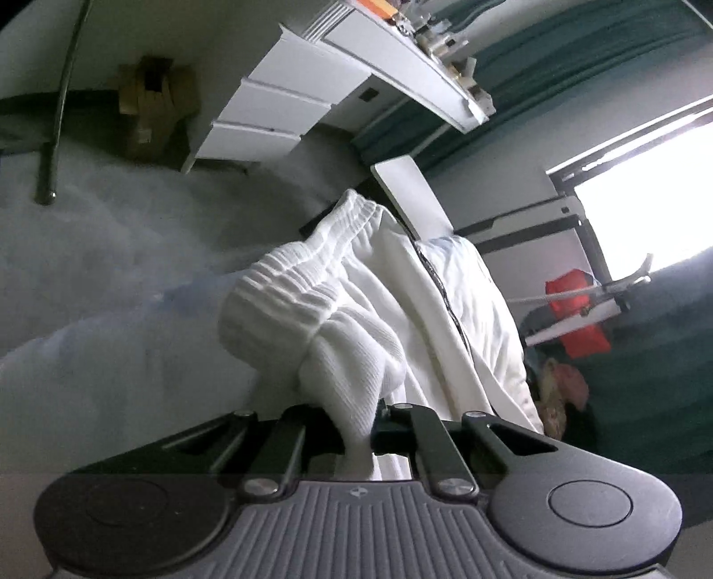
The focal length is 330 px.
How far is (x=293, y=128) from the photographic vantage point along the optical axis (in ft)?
3.418

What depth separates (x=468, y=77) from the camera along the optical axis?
1270 mm

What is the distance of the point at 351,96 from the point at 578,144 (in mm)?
1197

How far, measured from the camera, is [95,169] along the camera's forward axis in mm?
770

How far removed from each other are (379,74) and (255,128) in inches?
17.43

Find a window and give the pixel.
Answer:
(645, 214)

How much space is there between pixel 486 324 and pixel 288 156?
1.282 m

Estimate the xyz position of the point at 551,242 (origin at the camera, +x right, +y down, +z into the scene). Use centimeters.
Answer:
(97.8, -32.0, 146.8)

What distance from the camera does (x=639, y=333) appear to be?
1.118 meters

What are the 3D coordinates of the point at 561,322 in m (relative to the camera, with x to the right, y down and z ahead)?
(0.742, 0.060, 1.057)

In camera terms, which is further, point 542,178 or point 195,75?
point 542,178

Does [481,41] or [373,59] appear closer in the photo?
[373,59]

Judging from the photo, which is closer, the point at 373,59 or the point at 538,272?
the point at 373,59

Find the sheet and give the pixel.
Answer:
[126,356]

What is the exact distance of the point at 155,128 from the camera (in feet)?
2.688

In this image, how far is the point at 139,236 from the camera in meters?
0.846

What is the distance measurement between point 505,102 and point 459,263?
1348mm

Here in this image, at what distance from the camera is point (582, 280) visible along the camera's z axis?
3.662 feet

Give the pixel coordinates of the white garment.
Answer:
(356, 321)

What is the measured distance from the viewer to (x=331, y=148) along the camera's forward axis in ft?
5.690
